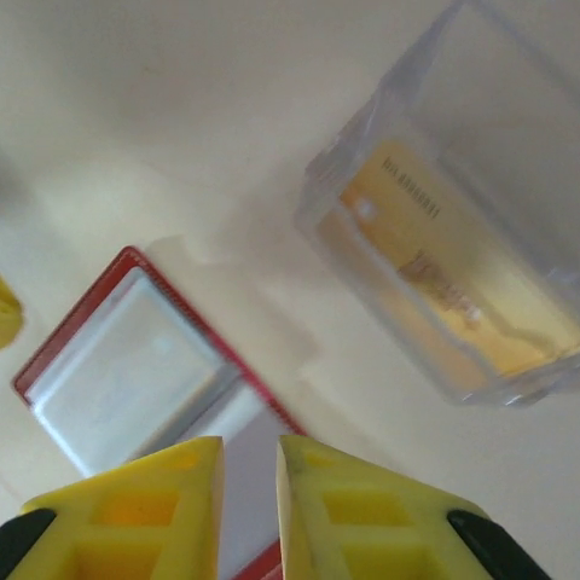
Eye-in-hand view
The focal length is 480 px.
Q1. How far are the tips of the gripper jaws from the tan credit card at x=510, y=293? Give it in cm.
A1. About 13.1 cm.

